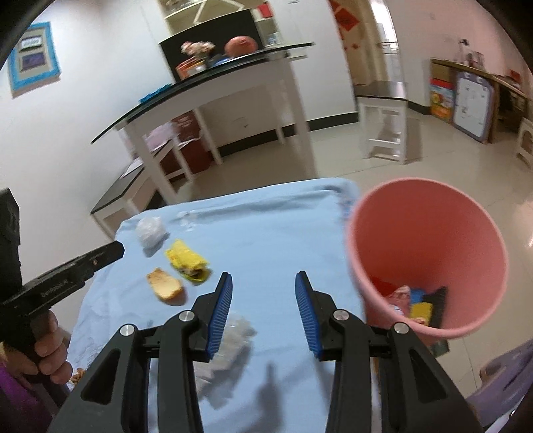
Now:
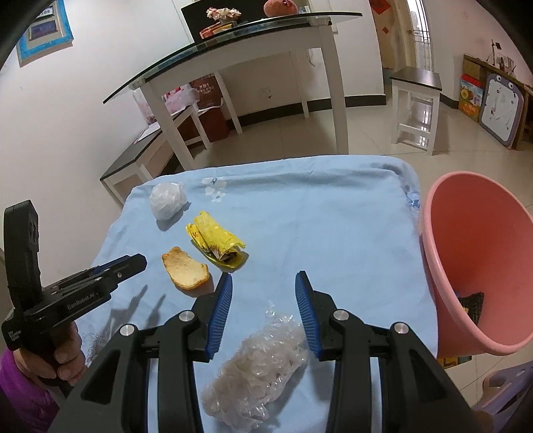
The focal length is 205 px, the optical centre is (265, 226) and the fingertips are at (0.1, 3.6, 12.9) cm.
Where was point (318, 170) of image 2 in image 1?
[266, 198]
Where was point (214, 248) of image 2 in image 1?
[185, 267]
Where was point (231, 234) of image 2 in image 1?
[197, 255]
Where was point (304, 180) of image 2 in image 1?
[256, 207]
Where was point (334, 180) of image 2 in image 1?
[280, 205]
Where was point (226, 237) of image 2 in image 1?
[193, 257]
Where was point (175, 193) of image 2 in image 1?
[156, 225]
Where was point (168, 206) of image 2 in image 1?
[151, 236]
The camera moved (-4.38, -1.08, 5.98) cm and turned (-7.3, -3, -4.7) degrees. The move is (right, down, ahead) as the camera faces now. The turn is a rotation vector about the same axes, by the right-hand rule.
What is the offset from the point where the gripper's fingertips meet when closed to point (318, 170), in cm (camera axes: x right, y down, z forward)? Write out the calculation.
Same point in image 1: (266, 198)
Lens distortion: small
Corrected for the turn = (266, 198) rotated by (7.3, 3, 4.7) degrees = (280, 171)
Shift in x = 280 - 318 = -38 px
Pixels from centre = 280 - 265 = 15 px
Depth = (focal length * move right - pixels from centre * move ahead) / shift = (205 * (-4.38) - 15 * 5.98) / (-38) = (-897.9 - 89.7) / (-38) = -987.6 / (-38) = 26.0 cm
Right of the camera: about 7.1 cm
Down from the camera: about -7.5 cm
From the fingertips = (right, down, depth) - fingertips = (7.1, -7.5, 26.0) - (0.1, 3.6, 12.9) = (7.0, -11.1, 13.1) cm
Would the fingertips close on that exact spot? no
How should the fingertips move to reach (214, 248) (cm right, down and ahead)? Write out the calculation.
Same point in image 1: (185, 267)
Lens distortion: too large to triangulate
Estimated depth: about 21.0 cm
Right of the camera: about -5.3 cm
Down from the camera: about 2.4 cm
From the fingertips = (right, down, depth) - fingertips = (-5.3, 2.4, 21.0) - (0.1, 3.6, 12.9) = (-5.4, -1.2, 8.1) cm
Would the fingertips close on that exact spot? no
